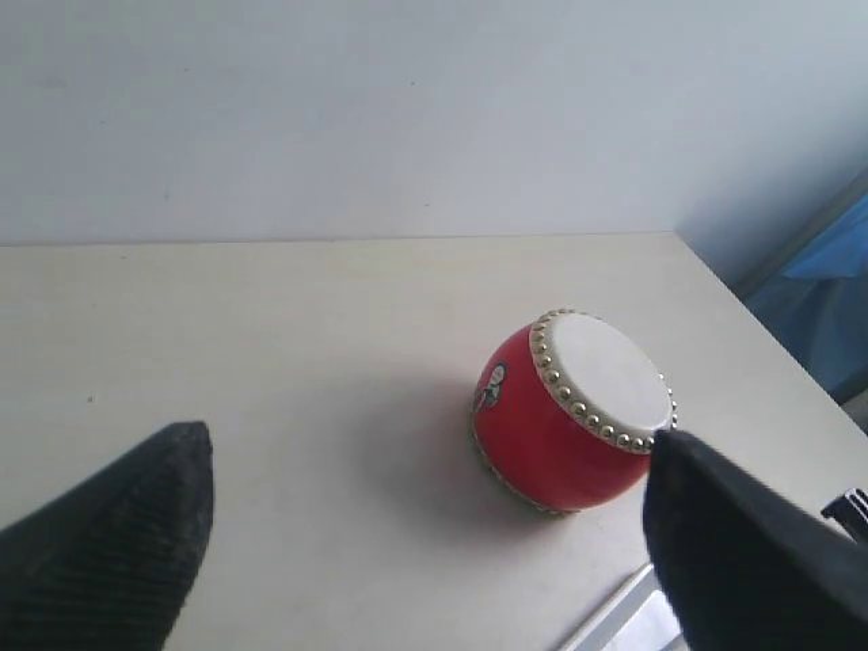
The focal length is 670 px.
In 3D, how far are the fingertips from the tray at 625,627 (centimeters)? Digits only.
41.0
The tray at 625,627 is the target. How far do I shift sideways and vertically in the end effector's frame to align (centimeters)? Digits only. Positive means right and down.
+13.0, +29.9
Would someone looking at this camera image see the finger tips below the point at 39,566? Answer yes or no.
no
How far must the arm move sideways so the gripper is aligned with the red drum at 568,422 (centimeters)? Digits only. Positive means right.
+8.8
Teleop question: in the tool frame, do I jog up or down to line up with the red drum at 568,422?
down
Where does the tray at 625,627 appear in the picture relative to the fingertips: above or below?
below
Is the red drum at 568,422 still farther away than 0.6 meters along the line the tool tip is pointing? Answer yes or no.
no
